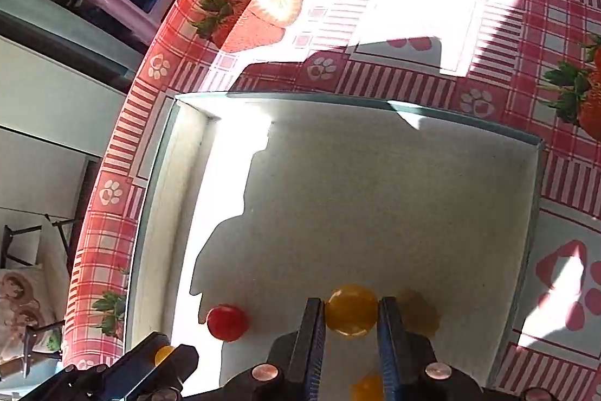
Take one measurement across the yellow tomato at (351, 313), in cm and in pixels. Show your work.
True span: about 2.0 cm
Edge pixels: (351, 284), (351, 336)
Span in pixels = 336 - 284 = 52 px
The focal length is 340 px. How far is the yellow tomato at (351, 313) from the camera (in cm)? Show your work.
Depth = focal length * true span / span in pixels = 340 * 2.0 / 52 = 13.1 cm
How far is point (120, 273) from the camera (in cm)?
21.0
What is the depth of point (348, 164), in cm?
17.7
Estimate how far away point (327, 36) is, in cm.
19.8
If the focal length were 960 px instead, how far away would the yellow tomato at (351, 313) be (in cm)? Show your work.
Depth = focal length * true span / span in pixels = 960 * 2.0 / 52 = 36.9 cm
